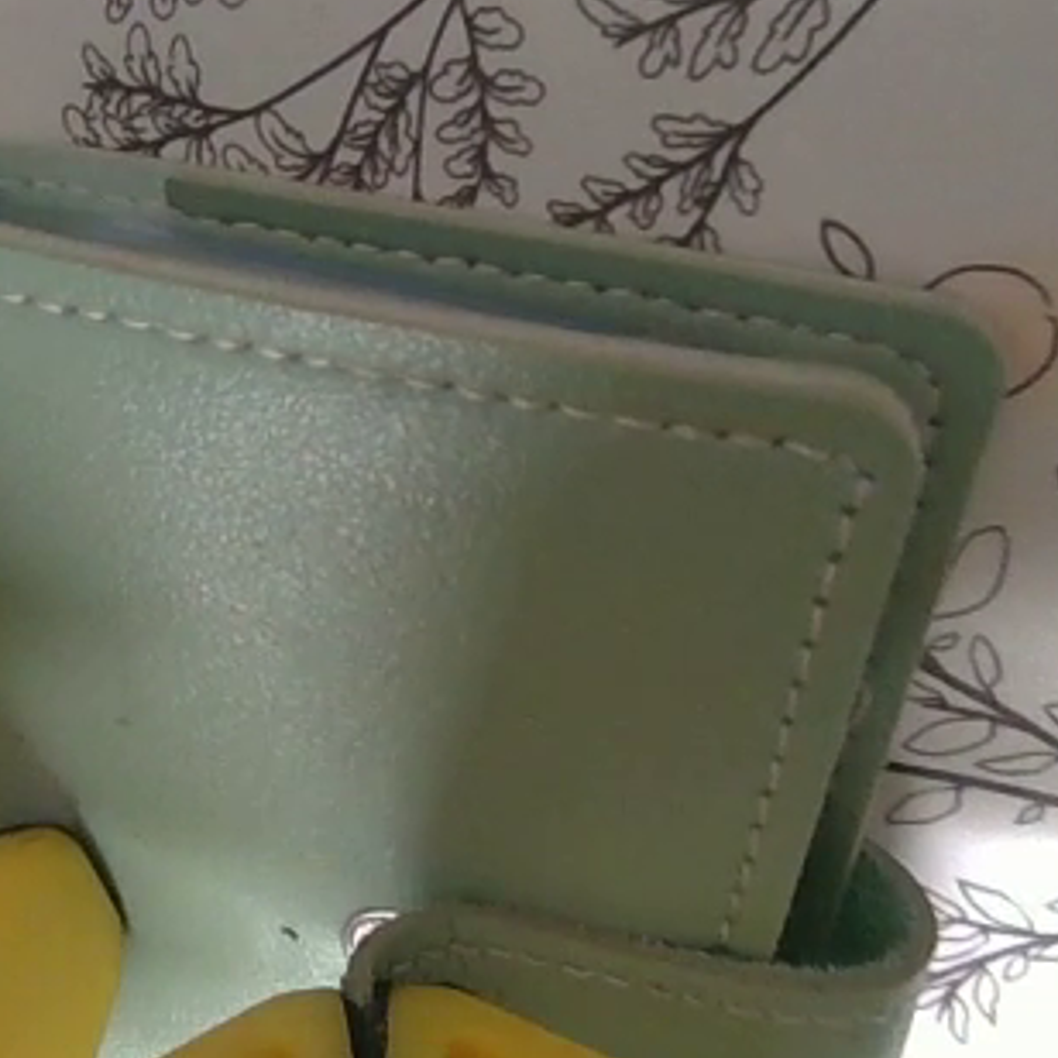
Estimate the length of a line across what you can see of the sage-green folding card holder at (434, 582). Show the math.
True size ≈ 5.3 cm
Opposite edges: (348, 978), (444, 211)
Size in the image = √((444 − 348)² + (978 − 211)²) = 773 px
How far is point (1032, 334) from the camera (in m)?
0.082
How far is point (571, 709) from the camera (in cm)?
8.4
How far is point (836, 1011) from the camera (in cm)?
8.8
